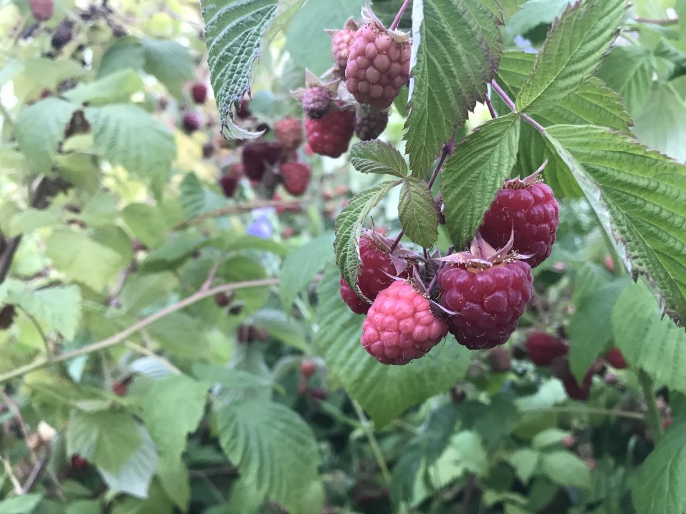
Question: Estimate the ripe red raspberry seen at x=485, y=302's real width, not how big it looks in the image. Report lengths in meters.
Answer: 0.018 m

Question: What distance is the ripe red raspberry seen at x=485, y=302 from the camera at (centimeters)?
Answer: 16.2 cm

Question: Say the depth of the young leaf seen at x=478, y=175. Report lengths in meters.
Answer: 0.160 m

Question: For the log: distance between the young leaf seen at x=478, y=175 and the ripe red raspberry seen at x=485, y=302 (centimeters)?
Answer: 2.3 cm

